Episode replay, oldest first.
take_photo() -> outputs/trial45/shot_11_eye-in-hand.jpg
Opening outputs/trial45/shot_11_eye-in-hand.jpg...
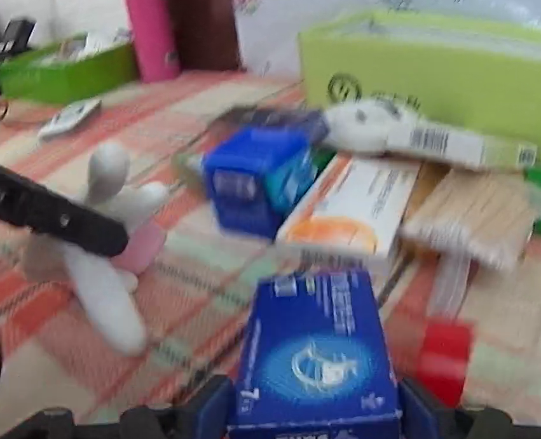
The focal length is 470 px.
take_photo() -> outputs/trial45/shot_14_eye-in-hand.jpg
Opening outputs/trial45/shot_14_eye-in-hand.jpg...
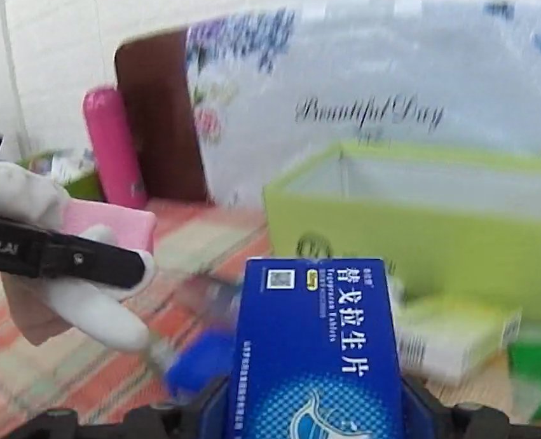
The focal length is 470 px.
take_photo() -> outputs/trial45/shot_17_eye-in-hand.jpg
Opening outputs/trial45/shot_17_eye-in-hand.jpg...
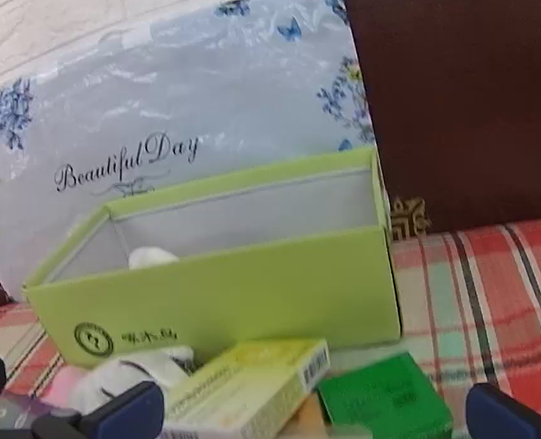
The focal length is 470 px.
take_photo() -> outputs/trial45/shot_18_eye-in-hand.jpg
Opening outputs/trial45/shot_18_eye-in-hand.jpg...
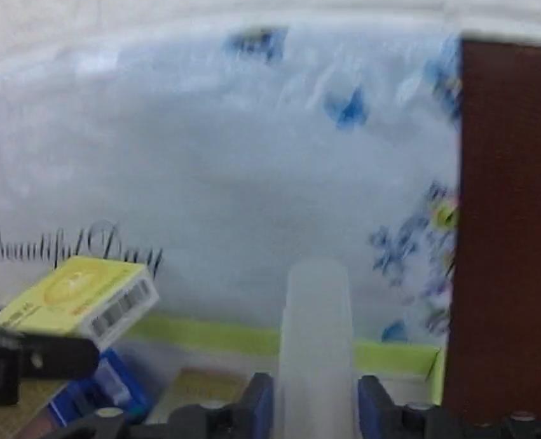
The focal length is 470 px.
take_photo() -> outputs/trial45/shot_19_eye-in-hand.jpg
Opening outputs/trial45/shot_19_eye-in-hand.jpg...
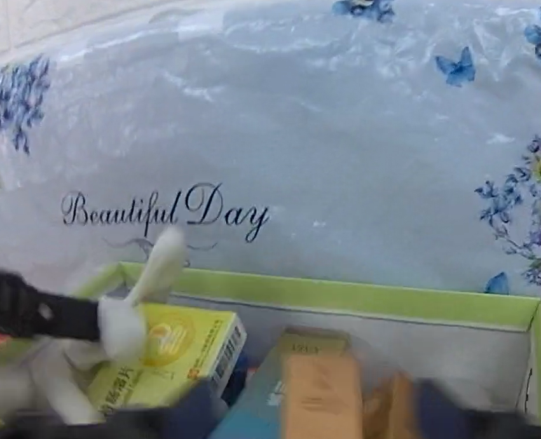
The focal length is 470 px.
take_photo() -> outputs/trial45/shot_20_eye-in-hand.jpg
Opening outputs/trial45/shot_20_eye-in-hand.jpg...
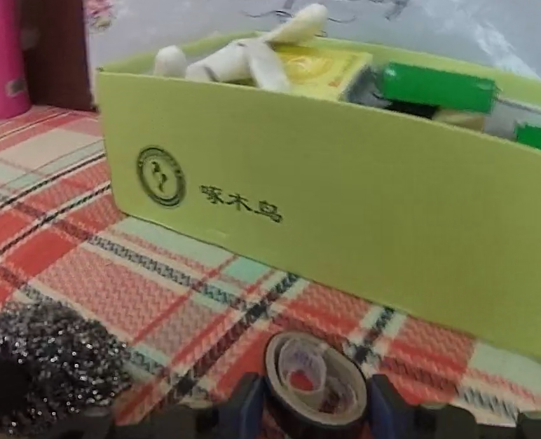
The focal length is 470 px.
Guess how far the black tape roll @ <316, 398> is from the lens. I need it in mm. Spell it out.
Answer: one hundred thirty-two millimetres
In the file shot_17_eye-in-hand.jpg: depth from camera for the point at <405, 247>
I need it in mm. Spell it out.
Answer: four hundred fourteen millimetres
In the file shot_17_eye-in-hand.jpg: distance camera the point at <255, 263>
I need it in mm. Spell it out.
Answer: two hundred eighty-seven millimetres
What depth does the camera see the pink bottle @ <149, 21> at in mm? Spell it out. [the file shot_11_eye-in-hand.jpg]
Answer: six hundred sixty-nine millimetres
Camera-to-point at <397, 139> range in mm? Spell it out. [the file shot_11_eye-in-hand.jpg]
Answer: two hundred ninety-five millimetres
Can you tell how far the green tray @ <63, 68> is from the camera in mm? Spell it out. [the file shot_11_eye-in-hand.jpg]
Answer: six hundred thirty-six millimetres
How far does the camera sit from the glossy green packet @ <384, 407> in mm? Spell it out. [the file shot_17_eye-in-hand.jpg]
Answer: two hundred thirty-seven millimetres
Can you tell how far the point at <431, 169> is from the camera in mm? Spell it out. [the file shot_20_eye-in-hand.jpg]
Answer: one hundred sixty-four millimetres
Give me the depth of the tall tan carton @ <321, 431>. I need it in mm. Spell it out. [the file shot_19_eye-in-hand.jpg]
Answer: one hundred seventy-five millimetres
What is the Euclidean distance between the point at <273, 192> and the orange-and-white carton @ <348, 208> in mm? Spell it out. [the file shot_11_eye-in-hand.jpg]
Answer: forty-seven millimetres
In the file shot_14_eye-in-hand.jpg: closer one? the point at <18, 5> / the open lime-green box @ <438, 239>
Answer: the open lime-green box @ <438, 239>
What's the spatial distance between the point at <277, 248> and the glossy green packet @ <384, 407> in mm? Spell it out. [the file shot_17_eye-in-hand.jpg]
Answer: one hundred ten millimetres
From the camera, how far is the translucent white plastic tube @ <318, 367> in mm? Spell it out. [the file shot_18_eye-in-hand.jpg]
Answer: one hundred thirty-two millimetres
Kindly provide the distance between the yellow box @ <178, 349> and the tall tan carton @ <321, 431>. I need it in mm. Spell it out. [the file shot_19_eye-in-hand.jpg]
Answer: eighty-nine millimetres
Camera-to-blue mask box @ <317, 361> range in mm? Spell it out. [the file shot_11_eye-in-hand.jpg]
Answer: one hundred thirty millimetres
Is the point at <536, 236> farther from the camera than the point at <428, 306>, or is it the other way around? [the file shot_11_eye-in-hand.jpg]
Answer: the point at <536, 236>
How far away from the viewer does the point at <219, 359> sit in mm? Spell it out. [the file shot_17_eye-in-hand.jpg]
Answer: two hundred eighty-eight millimetres
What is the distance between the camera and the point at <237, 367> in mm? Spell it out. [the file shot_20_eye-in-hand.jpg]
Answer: one hundred seventy-seven millimetres
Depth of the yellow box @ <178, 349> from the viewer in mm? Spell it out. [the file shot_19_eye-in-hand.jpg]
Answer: two hundred thirty millimetres
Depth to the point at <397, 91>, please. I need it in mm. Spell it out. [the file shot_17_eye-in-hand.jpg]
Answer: three hundred eighty-eight millimetres
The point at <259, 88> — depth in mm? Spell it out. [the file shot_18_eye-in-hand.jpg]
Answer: two hundred seventeen millimetres
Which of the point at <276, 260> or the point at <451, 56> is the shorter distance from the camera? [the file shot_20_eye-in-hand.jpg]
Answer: the point at <276, 260>
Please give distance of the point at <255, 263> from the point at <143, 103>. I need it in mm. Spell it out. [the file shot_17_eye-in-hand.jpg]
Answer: two hundred twenty-four millimetres
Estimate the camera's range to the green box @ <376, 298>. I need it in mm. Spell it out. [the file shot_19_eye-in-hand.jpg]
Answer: two hundred fifty-one millimetres
